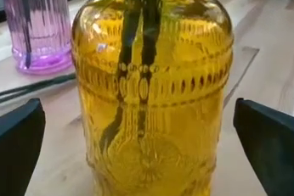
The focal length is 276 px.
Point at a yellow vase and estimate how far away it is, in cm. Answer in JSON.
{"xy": [153, 60], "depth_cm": 9.1}
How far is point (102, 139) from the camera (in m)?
0.110
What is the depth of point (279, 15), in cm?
39.9
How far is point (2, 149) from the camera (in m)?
0.074
